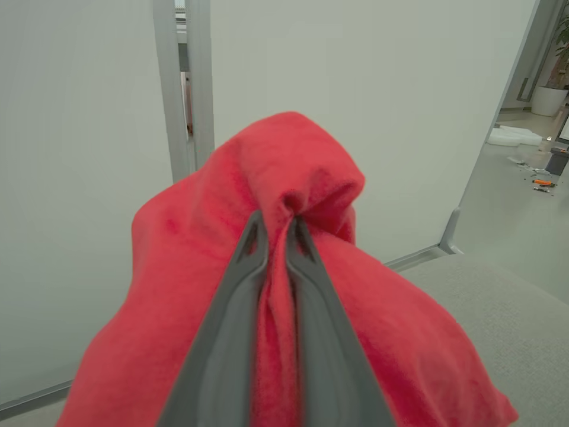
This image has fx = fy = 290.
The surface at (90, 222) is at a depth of 48.8 centimetres.
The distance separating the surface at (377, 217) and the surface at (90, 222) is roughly 76.2 centimetres.
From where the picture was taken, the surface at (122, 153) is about 46.2 centimetres away.
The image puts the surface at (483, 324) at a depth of 49.2 centimetres.
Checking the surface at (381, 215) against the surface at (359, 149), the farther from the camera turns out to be the surface at (381, 215).
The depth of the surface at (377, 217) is 91.4 centimetres.
